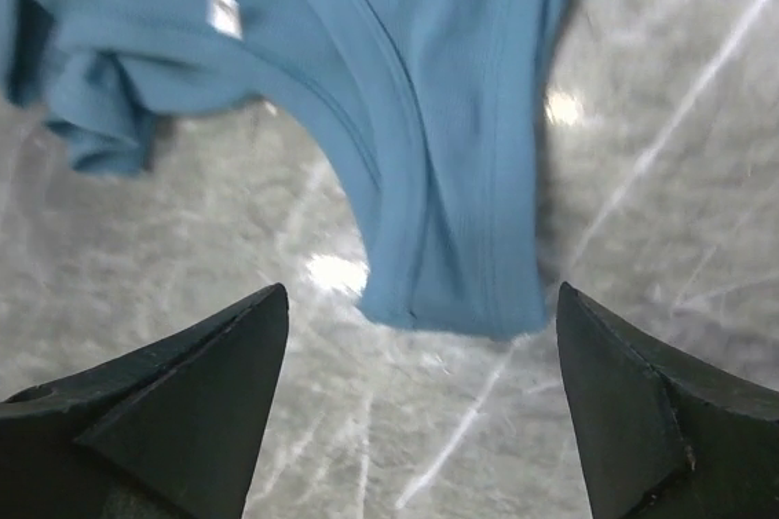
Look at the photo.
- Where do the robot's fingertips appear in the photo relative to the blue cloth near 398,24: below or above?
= below
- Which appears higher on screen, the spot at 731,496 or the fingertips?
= the fingertips
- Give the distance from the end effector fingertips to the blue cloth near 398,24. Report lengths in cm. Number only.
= 11.1
